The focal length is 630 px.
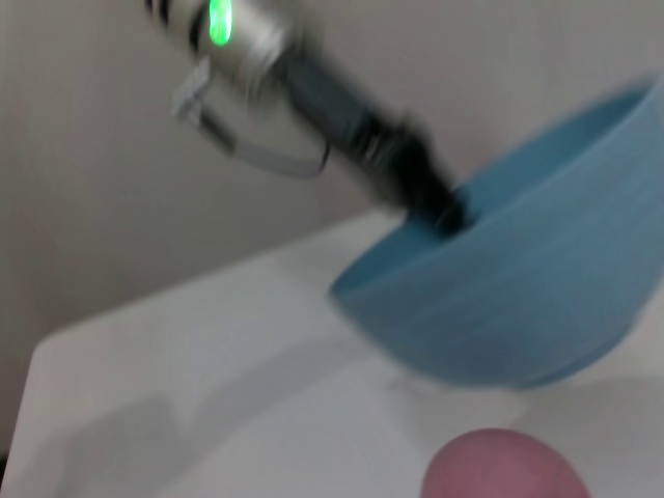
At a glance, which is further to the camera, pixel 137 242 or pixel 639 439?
pixel 137 242

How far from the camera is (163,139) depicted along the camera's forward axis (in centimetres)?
101.4

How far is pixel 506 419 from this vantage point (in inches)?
15.10

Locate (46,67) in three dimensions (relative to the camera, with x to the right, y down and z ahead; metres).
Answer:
(-0.451, -0.282, 0.978)

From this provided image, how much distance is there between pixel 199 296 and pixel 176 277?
487mm

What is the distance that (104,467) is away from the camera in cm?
44.5

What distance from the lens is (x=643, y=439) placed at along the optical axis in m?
0.34

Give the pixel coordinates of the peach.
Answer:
(503, 467)

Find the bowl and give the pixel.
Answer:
(518,301)

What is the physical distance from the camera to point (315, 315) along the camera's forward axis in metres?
0.58

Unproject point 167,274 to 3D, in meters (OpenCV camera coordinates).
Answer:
(-0.315, 0.044, 1.157)

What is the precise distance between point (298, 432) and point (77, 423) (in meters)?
0.20

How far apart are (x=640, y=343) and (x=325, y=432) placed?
219mm

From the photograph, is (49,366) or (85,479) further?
(49,366)

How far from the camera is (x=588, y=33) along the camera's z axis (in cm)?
61.1

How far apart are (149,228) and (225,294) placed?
0.48 meters

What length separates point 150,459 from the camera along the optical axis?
440mm

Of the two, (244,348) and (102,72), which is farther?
(102,72)

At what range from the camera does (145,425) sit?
48.1 cm
